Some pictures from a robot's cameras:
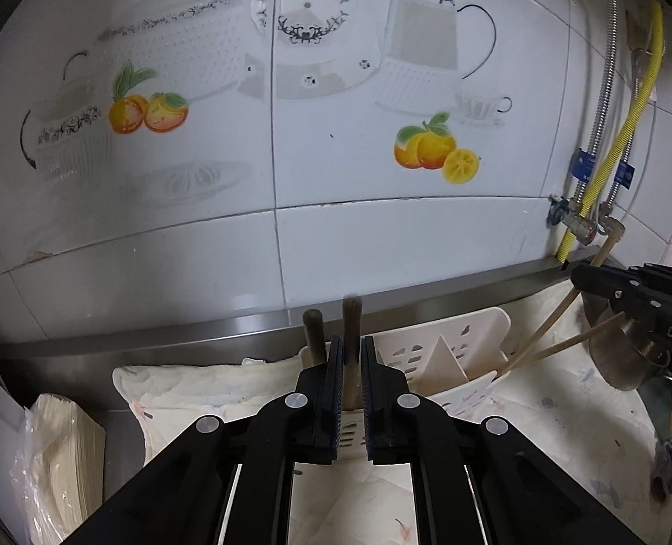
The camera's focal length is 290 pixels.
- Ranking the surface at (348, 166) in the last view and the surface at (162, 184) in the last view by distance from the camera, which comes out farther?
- The surface at (348, 166) in the last view.
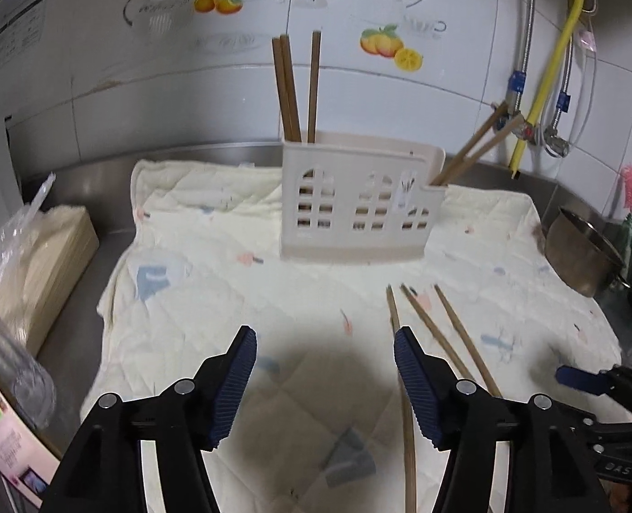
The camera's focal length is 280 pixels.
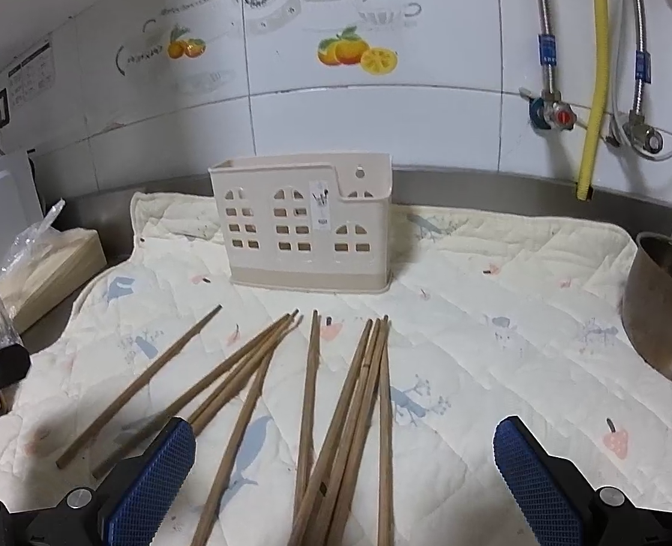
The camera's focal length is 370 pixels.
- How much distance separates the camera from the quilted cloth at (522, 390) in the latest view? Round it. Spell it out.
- Twenty-six centimetres.
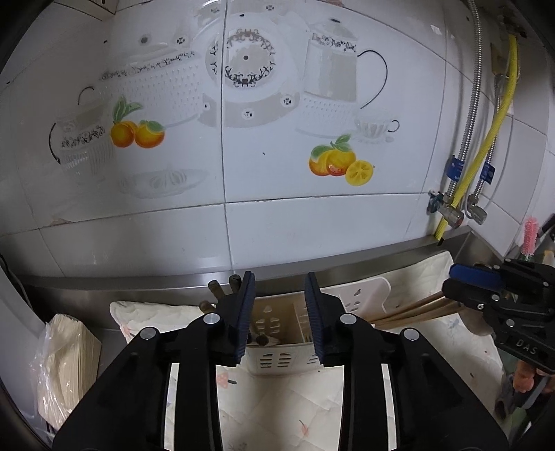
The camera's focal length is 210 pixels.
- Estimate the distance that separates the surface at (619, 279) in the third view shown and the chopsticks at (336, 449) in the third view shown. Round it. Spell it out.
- Forty-three centimetres.
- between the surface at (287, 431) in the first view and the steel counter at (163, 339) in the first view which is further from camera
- The steel counter at (163, 339) in the first view.
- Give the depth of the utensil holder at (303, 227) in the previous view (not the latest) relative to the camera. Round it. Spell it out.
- Thirty-eight centimetres.
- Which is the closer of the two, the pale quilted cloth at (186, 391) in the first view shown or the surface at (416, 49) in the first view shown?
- The surface at (416, 49) in the first view shown.
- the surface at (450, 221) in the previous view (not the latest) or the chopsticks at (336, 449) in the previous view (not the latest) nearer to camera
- The chopsticks at (336, 449) in the previous view (not the latest).
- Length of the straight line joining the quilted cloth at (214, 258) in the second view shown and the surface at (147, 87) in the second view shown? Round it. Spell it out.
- Twenty-six centimetres.
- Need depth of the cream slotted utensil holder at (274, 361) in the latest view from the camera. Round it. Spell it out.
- Twenty-two centimetres.
